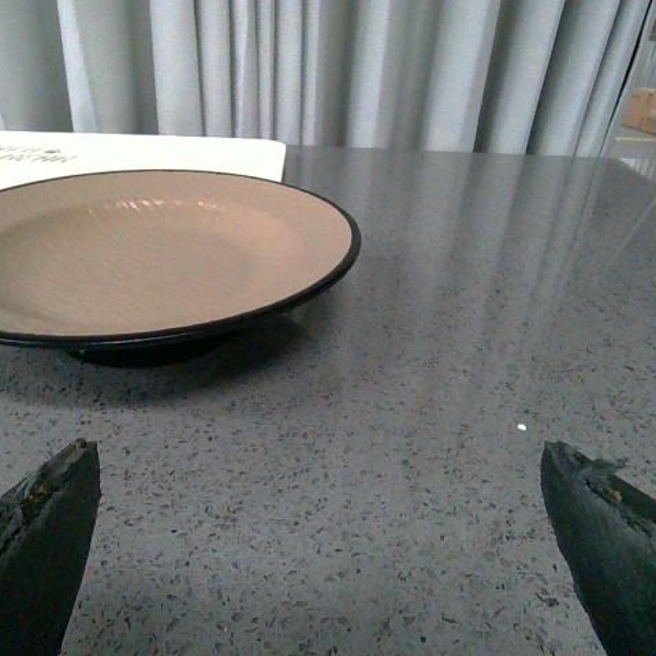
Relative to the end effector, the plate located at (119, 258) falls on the left.
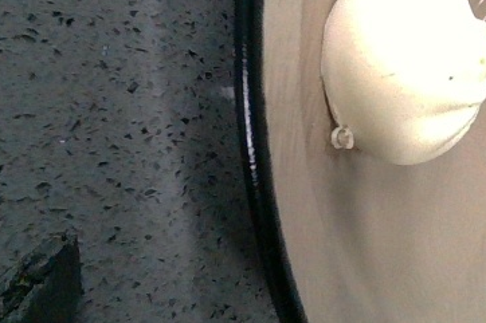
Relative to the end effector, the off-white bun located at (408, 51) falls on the right.
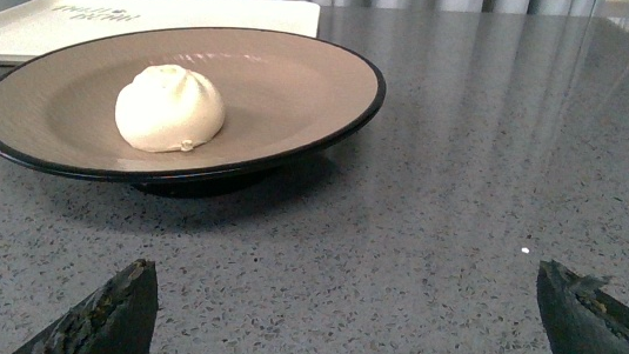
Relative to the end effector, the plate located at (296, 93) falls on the left.
